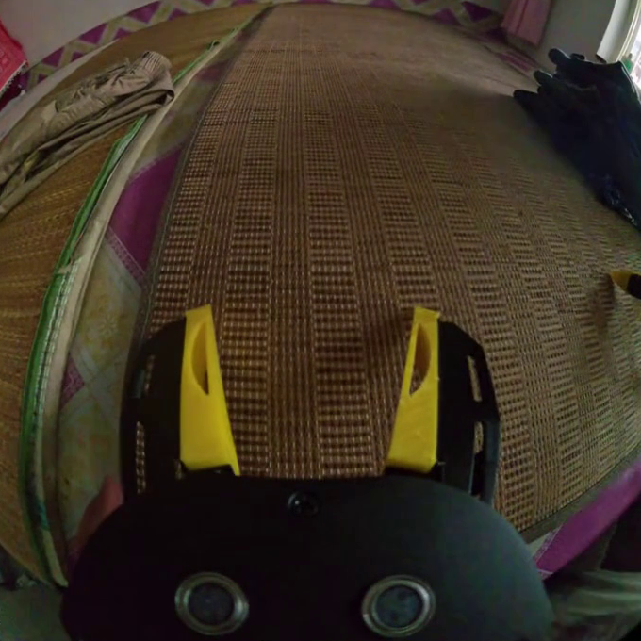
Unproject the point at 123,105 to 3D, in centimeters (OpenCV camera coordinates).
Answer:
(-24.2, -25.8, 20.1)

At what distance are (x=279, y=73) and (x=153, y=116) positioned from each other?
7.40 inches

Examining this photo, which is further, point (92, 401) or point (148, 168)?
point (148, 168)

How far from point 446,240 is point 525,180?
6.61 inches

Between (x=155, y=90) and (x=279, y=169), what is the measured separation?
8.82 inches

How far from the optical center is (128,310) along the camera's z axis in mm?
166

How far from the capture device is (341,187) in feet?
0.64

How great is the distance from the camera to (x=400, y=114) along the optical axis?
243mm

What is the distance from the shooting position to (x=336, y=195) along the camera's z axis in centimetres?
19.3

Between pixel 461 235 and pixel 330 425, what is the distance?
0.17 metres

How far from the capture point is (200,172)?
19.6 centimetres

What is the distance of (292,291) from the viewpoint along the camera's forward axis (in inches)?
6.46

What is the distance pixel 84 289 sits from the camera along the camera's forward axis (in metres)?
0.17

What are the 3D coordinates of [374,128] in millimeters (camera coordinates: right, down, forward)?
(57, -196, 229)

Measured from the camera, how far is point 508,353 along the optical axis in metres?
0.16

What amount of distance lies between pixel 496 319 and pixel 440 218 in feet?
0.29

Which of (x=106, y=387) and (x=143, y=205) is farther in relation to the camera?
(x=143, y=205)

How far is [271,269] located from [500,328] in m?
0.16

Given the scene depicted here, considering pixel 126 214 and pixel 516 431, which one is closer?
pixel 516 431

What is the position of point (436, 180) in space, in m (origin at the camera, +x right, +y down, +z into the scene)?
(0.105, -0.123, 0.206)

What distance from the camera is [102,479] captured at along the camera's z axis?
0.12 meters
